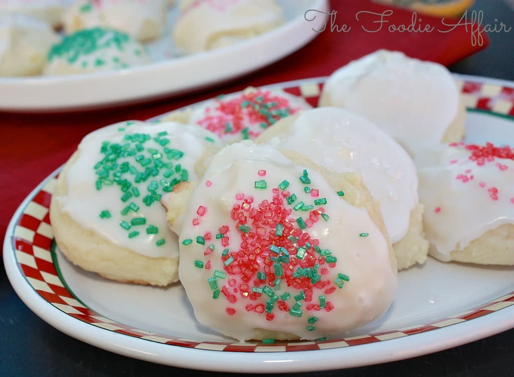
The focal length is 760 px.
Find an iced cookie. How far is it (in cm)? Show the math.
Position in the image: (283, 249)
Edge pixels: (186, 213), (394, 290)
Span in pixels = sqrt((394 - 186)^2 + (290 - 213)^2) = 222 px
Actual span: about 6.0 cm
Distance from the camera = focal length * actual span / span in pixels = 760 * 6.0 / 222 = 20.5 cm
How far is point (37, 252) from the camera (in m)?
0.239
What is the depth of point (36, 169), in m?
0.292
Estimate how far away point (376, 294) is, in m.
0.204
